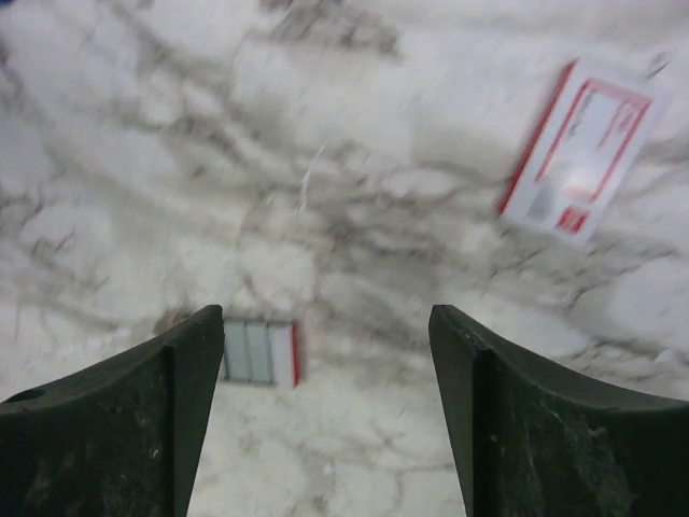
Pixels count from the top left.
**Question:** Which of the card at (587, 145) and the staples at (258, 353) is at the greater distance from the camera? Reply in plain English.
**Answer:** The staples is the farther one.

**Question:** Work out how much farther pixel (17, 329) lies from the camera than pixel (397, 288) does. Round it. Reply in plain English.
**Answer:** Pixel (17, 329) is 2 inches farther back.

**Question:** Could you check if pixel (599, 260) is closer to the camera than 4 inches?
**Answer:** nope

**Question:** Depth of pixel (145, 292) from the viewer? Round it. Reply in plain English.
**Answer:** Roughly 10 inches.

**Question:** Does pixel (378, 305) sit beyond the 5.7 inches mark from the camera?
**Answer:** yep

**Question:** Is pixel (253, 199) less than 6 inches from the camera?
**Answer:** nope

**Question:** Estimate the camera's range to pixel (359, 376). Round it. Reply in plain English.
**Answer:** Roughly 9 inches.

